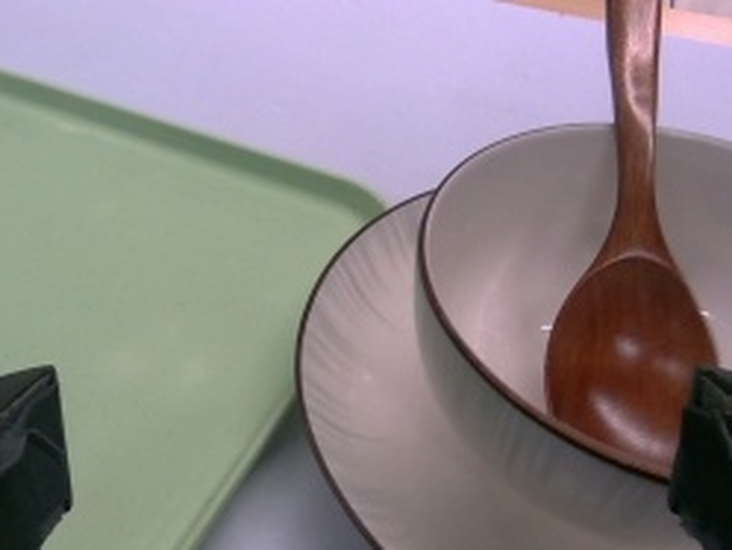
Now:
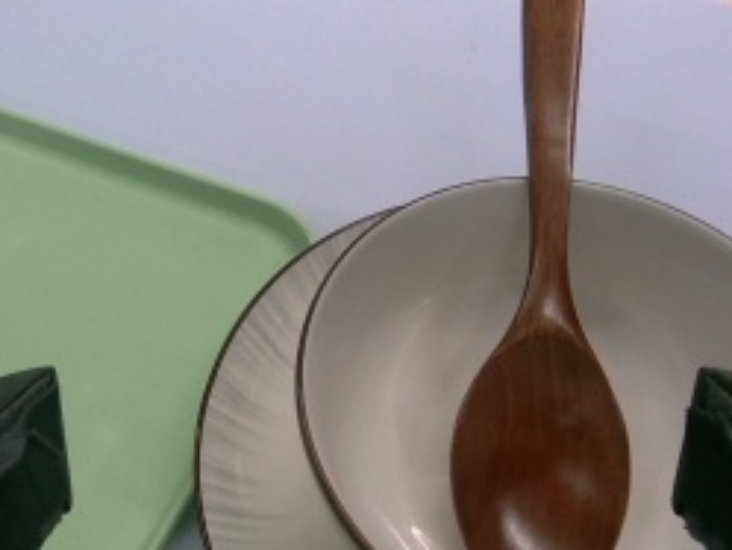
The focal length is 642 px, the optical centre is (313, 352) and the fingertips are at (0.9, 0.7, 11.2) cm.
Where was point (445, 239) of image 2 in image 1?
[535, 176]
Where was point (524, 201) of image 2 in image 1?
[611, 144]
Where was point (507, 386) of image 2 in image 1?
[596, 308]
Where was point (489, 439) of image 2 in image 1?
[579, 359]
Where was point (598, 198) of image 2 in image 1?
[682, 142]
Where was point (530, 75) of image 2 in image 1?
[613, 36]
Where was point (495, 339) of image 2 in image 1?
[585, 264]
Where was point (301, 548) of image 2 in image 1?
[392, 465]
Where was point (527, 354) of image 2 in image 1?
[616, 276]
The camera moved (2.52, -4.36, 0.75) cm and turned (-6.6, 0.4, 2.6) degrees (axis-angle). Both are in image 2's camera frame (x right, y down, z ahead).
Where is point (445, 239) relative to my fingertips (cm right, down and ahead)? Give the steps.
Same point in image 1: (535, 176)
Lens distortion: small
Corrected for the turn = (535, 176) rotated by (6.6, -0.4, -2.6) degrees = (529, 84)
Parallax in y = 84 - 239 = -155 px
Pixels from centre = 84 - 352 = -268 px
Depth = (focal length * move down - pixels from centre * move ahead) / parallax = (642 * (-4.36) - (-268) * 0.75) / (-155) = (-2799.12 - (-201)) / (-155) = -2598.12 / (-155) = 16.8 cm
Right of the camera = (x - centre x) * depth / focal length = (445 - 313) * 16.8 / 642 = 3.5 cm
Down from the camera = (y - centre y) * depth / focal length = (239 - 352) * 16.8 / 642 = -3.0 cm
From the fingertips = (right, down, depth) - fingertips = (3.5, -3.0, 16.8) - (0.9, 0.7, 11.2) = (2.6, -3.7, 5.6) cm
Between the fingers? no
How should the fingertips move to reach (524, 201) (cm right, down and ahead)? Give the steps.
Same point in image 1: (611, 144)
Lens distortion: small
Corrected for the turn = (611, 144) rotated by (6.6, -0.4, -2.6) degrees = (608, 45)
Parallax in y = 45 - 201 = -156 px
Pixels from centre = 45 - 352 = -307 px
Depth = (focal length * move down - pixels from centre * move ahead) / parallax = (642 * (-4.36) - (-307) * 0.75) / (-156) = (-2799.12 - (-230.25)) / (-156) = -2568.87 / (-156) = 16.5 cm
Right of the camera = (x - centre x) * depth / focal length = (524 - 313) * 16.5 / 642 = 5.4 cm
Down from the camera = (y - centre y) * depth / focal length = (201 - 352) * 16.5 / 642 = -3.9 cm
From the fingertips = (right, down, depth) - fingertips = (5.4, -3.9, 16.5) - (0.9, 0.7, 11.2) = (4.5, -4.6, 5.3) cm
Between the fingers? no
